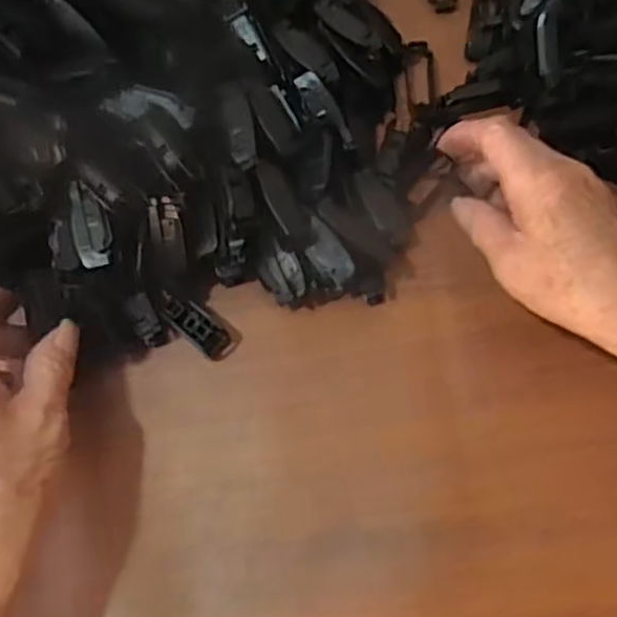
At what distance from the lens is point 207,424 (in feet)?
1.244

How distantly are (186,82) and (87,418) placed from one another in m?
0.180

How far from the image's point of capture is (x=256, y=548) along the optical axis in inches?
14.05

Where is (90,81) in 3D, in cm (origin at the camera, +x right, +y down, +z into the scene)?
(-11.3, -11.8, 38.0)

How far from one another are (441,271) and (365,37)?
140mm

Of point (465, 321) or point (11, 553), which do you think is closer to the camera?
point (11, 553)

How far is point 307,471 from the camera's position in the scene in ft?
1.210

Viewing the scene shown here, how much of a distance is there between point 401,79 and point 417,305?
0.485 feet

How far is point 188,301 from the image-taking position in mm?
390

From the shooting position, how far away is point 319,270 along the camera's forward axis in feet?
1.230

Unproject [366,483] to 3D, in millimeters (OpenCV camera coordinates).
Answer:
(29, 87, 365)

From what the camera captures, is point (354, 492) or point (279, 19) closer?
point (354, 492)

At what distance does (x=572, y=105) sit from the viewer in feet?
1.286

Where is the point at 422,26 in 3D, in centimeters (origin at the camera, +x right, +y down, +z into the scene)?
(7.4, -18.2, 46.4)

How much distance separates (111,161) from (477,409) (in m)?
0.225

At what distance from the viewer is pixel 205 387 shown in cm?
38.6

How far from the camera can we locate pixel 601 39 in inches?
15.88

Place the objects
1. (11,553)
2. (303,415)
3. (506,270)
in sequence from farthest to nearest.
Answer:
(303,415), (506,270), (11,553)

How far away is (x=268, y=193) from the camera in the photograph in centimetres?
36.5

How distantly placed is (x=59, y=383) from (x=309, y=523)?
0.443ft

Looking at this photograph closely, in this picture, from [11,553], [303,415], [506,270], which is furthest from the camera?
[303,415]

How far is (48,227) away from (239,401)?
5.18 inches

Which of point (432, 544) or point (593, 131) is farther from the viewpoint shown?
point (593, 131)
